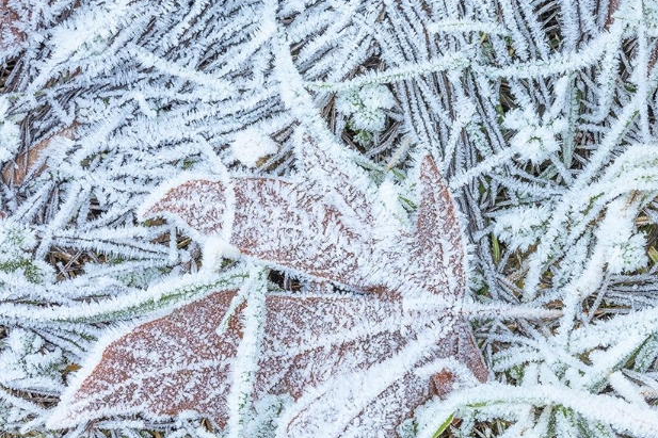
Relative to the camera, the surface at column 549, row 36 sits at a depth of 23.9 centimetres.
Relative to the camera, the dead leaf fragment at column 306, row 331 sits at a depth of 23.1 centimetres.
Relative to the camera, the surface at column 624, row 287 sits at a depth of 23.5 centimetres.
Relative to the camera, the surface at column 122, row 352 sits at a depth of 22.5 centimetres.
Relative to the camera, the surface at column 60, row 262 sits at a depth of 24.1 centimetres.
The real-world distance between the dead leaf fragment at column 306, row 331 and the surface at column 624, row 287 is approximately 7.1 centimetres.
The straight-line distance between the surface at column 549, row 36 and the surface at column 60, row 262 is 12.2 centimetres.
